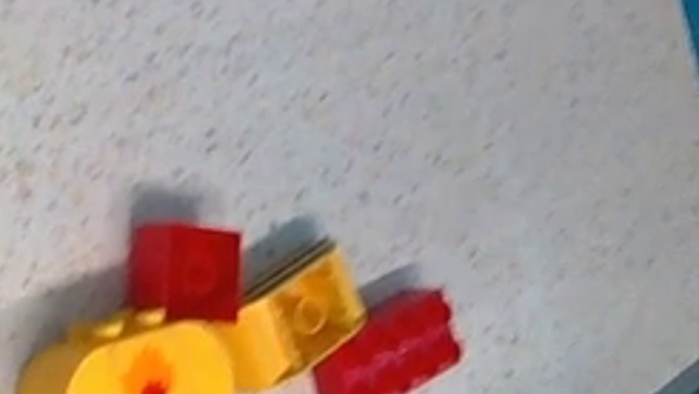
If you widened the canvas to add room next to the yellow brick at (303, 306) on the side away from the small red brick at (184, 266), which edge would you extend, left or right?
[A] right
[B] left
A
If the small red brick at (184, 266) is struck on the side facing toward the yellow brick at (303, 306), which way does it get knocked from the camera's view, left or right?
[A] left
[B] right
A
